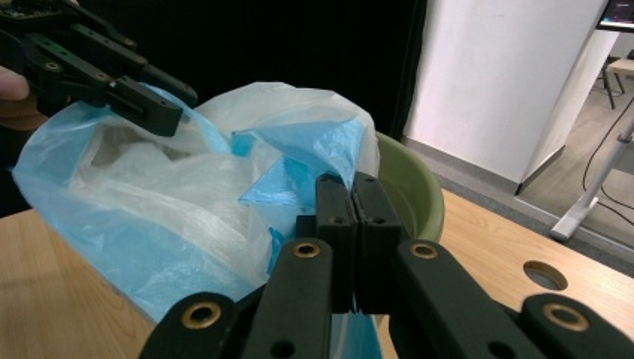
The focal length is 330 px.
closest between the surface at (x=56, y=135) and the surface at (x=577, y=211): The surface at (x=56, y=135).
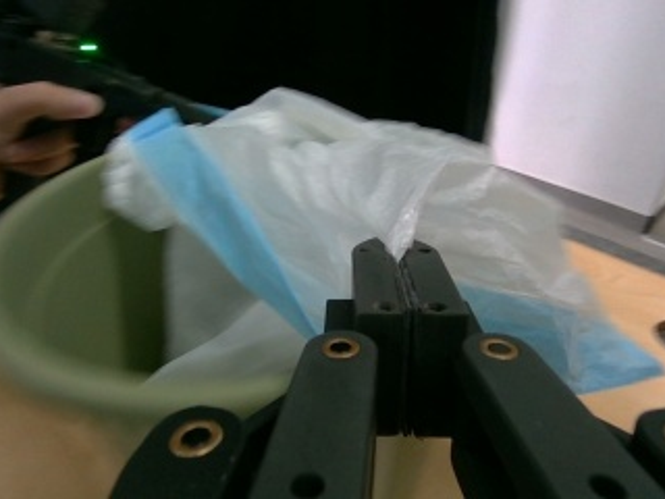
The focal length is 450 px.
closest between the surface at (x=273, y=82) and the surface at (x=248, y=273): The surface at (x=248, y=273).
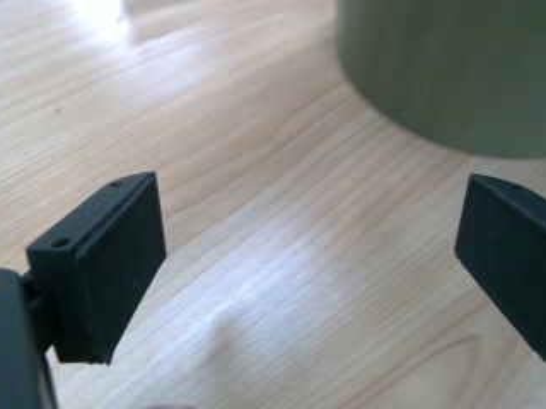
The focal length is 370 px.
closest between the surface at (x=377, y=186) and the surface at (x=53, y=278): The surface at (x=53, y=278).
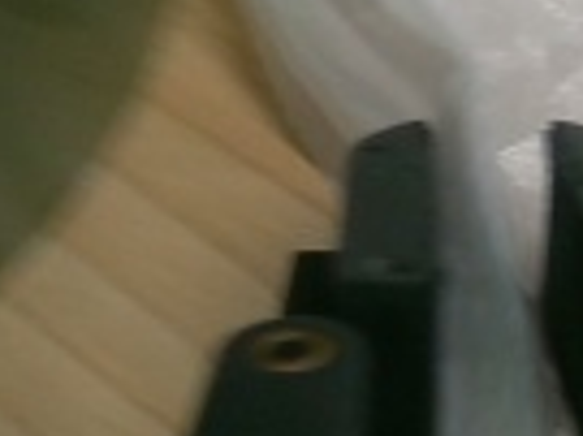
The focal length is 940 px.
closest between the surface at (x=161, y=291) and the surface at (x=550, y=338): The surface at (x=550, y=338).
